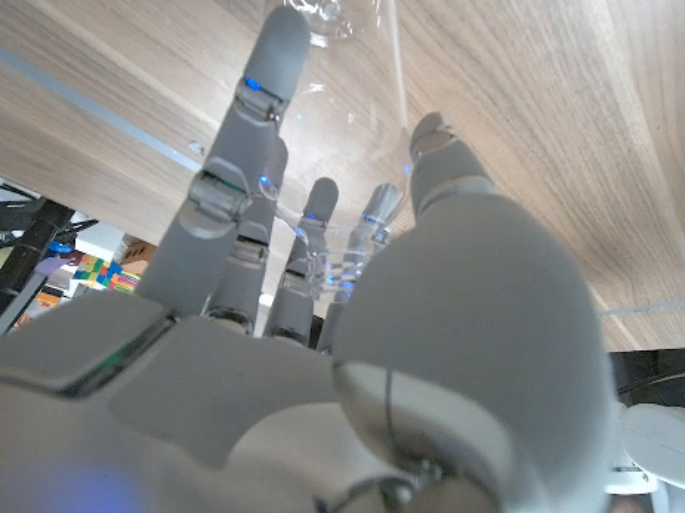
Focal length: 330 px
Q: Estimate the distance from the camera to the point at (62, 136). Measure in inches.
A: The point at (62, 136) appears at a camera distance of 14.8 inches.
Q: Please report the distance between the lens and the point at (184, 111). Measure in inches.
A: The camera sees the point at (184, 111) at a depth of 12.6 inches.
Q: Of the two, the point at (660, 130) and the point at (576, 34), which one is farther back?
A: Of the point at (660, 130) and the point at (576, 34), the one sitting further away is the point at (660, 130).
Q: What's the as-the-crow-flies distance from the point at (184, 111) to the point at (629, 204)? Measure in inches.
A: In the real scene, the point at (184, 111) and the point at (629, 204) are separated by 17.7 inches, point to point.
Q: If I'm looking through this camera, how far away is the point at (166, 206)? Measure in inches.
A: The estimated depth of the point at (166, 206) from the camera is 18.2 inches.
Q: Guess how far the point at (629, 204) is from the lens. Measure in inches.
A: The camera is separated from the point at (629, 204) by 12.9 inches.
